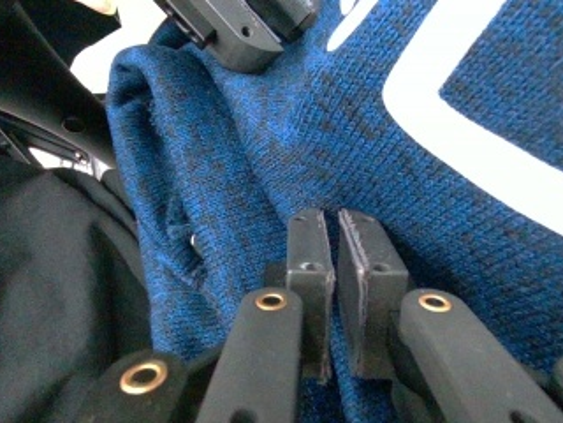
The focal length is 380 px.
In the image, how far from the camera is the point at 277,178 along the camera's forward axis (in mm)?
121

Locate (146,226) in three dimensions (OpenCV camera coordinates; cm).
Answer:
(-5.6, 0.6, 16.0)

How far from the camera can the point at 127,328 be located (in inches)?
9.95

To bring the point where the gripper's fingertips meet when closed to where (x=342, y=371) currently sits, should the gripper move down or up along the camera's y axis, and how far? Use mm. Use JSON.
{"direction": "down", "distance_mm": 32}

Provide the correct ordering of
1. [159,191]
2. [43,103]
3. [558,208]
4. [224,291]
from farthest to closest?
[43,103], [159,191], [224,291], [558,208]

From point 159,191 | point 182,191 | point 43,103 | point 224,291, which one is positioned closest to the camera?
point 224,291

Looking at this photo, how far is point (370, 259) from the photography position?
3.04 inches

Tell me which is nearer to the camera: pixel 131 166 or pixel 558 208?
pixel 558 208

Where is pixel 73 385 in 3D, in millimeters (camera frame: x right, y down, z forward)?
(-121, 101, 225)

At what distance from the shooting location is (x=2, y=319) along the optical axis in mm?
243

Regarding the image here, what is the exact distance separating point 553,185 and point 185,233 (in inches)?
4.69

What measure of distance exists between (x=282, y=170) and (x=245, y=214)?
0.020 metres

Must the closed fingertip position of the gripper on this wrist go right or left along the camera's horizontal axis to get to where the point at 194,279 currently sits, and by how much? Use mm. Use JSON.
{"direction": "left", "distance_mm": 43}

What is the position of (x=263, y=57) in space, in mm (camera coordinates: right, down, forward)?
(-6, -49, 122)

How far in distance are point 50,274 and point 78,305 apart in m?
0.034

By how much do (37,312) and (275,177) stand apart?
210mm

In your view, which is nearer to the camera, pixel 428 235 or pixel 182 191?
pixel 428 235

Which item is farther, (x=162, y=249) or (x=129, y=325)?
(x=129, y=325)

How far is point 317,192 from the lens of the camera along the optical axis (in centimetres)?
11.2

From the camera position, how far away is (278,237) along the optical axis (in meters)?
0.124

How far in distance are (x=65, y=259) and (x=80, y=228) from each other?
0.088 feet

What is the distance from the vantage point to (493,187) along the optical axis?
8.0cm

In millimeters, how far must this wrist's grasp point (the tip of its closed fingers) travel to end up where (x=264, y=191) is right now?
28

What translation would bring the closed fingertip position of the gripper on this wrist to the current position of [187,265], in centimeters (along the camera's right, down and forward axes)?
(-4.7, 1.3, 3.0)

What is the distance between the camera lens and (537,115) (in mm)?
74

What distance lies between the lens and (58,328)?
23.9cm

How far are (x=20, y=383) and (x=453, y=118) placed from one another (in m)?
0.262
